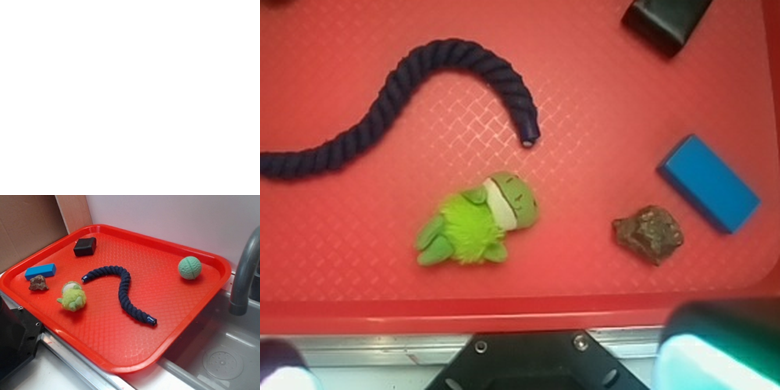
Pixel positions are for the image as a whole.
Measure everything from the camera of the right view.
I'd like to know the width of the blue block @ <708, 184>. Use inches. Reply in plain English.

The width across the blue block @ <708, 184> works out to 1.3 inches.

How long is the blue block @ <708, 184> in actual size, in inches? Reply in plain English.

The span of the blue block @ <708, 184> along its longest direction is 2.4 inches.

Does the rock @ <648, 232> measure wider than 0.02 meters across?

Yep.

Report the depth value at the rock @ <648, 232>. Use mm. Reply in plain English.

In camera coordinates, the rock @ <648, 232> has a depth of 257 millimeters.

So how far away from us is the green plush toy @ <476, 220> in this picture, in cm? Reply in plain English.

In camera coordinates, the green plush toy @ <476, 220> has a depth of 25.7 centimeters.

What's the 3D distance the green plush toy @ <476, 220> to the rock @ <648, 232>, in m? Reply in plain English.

The rock @ <648, 232> lies at a distance from the green plush toy @ <476, 220> of about 0.097 meters.

